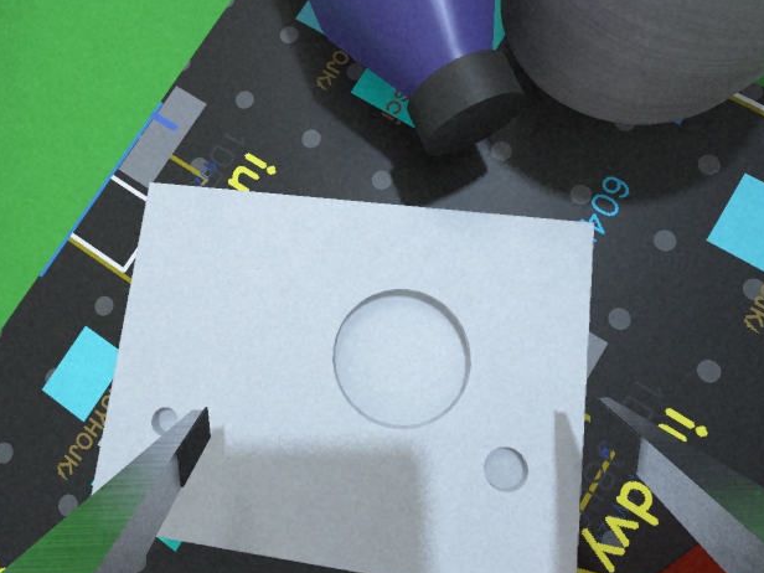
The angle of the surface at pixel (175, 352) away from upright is 90°.
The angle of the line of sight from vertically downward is 6°.
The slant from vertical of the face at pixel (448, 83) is 67°.
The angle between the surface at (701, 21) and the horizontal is 88°.
